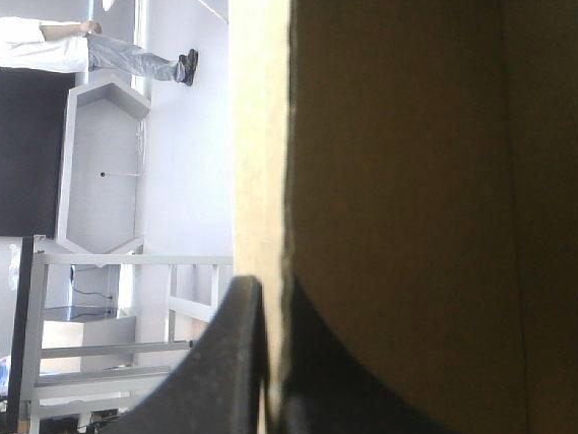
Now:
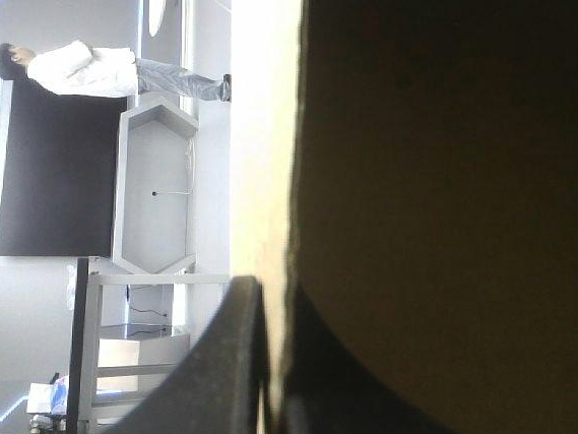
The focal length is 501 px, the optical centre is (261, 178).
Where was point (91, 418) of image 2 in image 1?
[34, 398]
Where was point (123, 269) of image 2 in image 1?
[68, 250]
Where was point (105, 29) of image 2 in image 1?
[53, 1]
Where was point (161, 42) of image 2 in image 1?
[113, 17]
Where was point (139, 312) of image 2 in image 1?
[83, 294]
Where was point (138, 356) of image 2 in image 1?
[82, 338]
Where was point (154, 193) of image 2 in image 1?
[103, 174]
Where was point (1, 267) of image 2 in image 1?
out of view
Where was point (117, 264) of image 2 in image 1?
[61, 245]
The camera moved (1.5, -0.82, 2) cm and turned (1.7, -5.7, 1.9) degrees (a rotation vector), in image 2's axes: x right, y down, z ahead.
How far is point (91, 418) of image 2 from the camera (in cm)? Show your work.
In image 1: (34, 398)
Lens distortion: small
With the camera's turn undone = (34, 398) rotated by (-1.7, 5.7, -1.9) degrees = (96, 414)
Shift in x = 96 - 91 = 5 px, too small to triangulate
Estimated depth: about 231.1 cm
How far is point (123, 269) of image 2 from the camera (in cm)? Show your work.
In image 1: (68, 250)
Lens distortion: small
With the camera's turn undone = (68, 250) rotated by (-1.7, 5.7, -1.9) degrees = (125, 268)
Shift in x = 125 - 123 = 2 px, too small to triangulate
Estimated depth: about 435.5 cm
